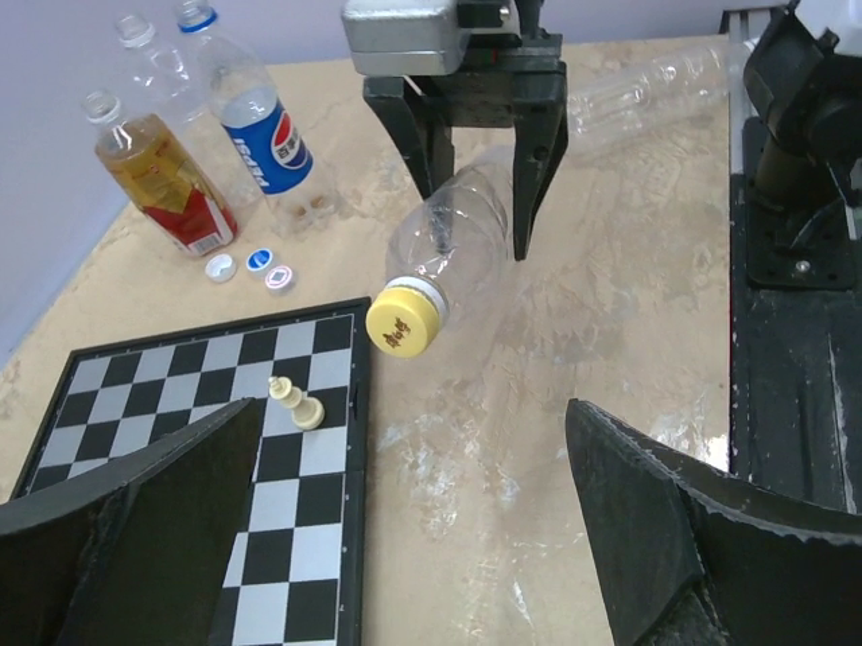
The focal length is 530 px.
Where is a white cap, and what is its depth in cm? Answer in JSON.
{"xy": [136, 30], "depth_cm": 46.5}
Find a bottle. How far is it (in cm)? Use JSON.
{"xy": [139, 151], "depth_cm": 47.3}
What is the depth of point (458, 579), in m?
0.344
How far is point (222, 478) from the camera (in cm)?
12.2
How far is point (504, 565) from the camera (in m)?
0.342
